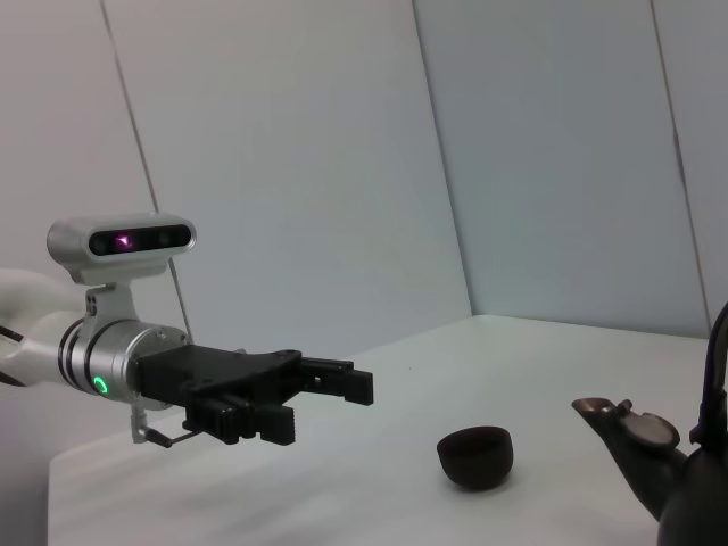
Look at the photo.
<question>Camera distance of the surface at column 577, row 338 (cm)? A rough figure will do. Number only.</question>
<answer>78</answer>
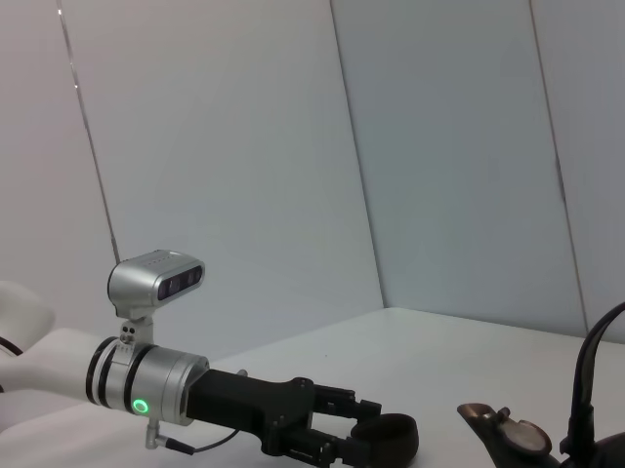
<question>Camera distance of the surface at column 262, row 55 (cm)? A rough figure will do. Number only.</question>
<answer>88</answer>
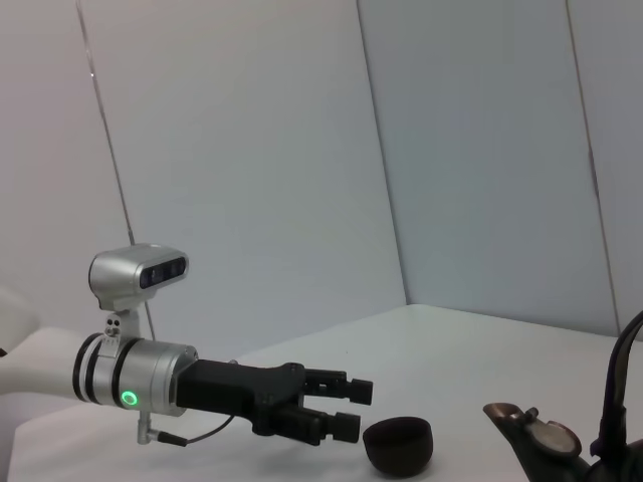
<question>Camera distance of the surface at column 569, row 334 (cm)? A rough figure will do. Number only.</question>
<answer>69</answer>
